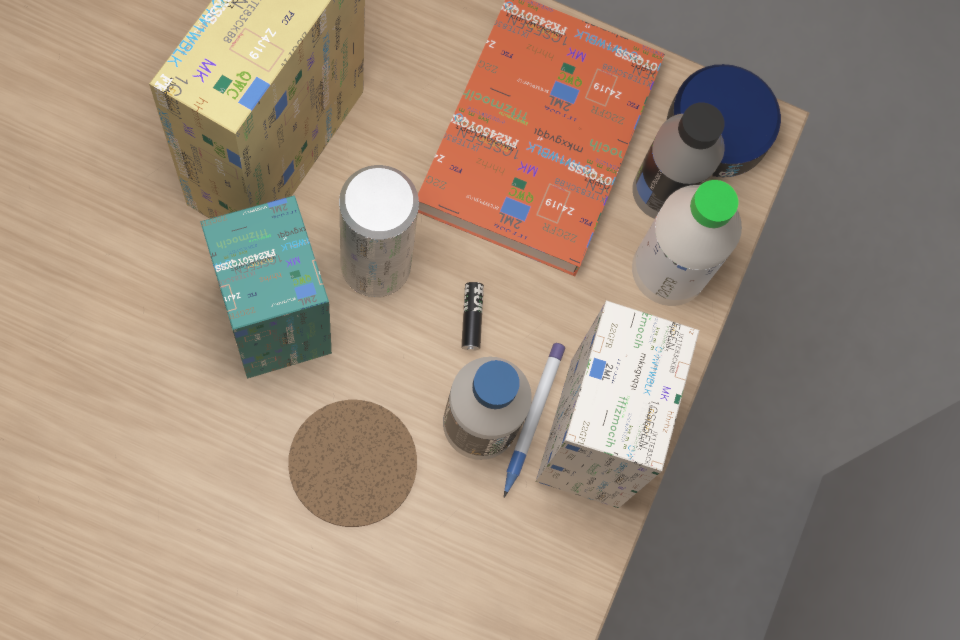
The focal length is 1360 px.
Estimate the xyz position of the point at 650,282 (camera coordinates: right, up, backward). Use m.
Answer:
(0.128, 0.028, -1.016)

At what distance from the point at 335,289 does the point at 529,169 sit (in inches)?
6.85

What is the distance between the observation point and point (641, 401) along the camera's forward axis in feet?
2.832

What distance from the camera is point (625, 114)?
106.0 centimetres

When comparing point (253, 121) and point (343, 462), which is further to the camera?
point (343, 462)

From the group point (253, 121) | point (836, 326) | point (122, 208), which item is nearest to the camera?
point (253, 121)

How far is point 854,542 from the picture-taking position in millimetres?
1668

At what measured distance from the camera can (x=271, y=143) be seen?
3.001ft

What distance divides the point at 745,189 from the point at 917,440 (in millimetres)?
656

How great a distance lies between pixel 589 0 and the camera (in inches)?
84.71

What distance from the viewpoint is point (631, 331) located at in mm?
876

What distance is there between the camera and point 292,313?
88.3cm

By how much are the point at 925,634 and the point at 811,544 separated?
1.783 feet

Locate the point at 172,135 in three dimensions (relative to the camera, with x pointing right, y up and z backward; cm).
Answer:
(-20.4, 12.2, -90.1)

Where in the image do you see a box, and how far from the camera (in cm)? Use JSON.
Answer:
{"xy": [618, 405], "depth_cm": 86.1}

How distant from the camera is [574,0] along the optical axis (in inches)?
84.61

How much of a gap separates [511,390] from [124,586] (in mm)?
307

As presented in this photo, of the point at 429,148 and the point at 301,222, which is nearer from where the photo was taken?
the point at 301,222
